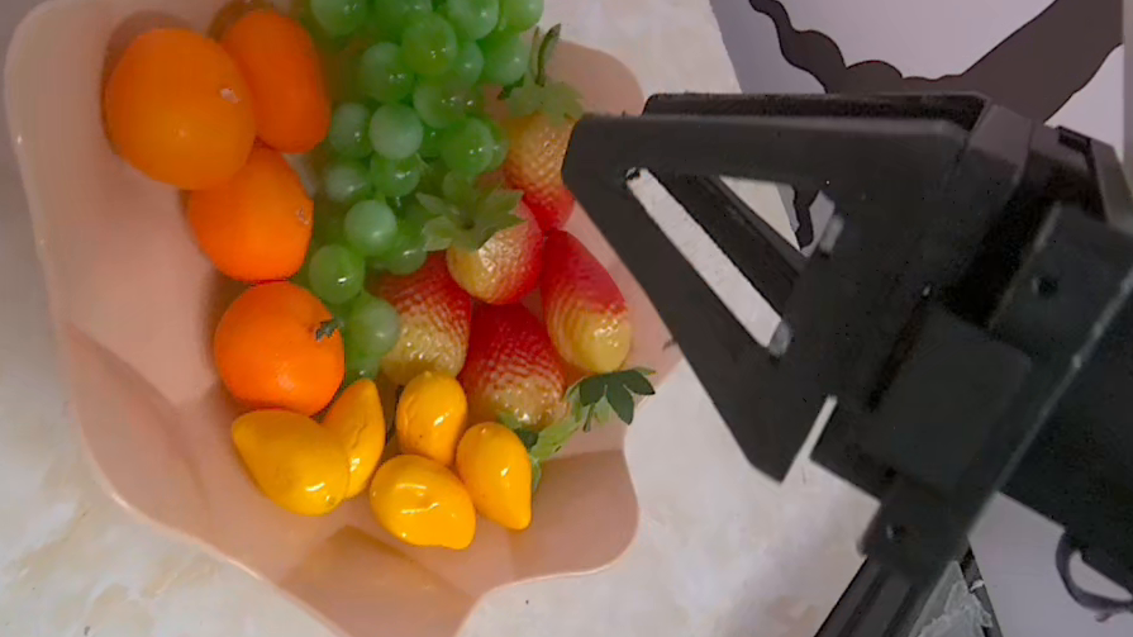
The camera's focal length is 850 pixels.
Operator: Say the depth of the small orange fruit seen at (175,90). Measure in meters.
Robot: 0.233 m
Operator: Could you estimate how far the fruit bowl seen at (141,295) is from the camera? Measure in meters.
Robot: 0.249 m
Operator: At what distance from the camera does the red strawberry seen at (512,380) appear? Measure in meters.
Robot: 0.315 m
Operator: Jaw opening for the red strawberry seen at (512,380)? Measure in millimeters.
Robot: 38 mm
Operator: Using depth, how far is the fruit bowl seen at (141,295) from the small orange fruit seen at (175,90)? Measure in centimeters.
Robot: 5.7 cm
